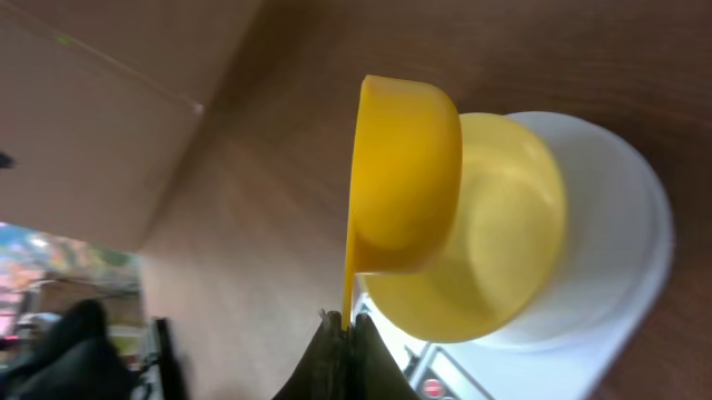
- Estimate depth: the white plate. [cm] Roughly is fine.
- 17 centimeters
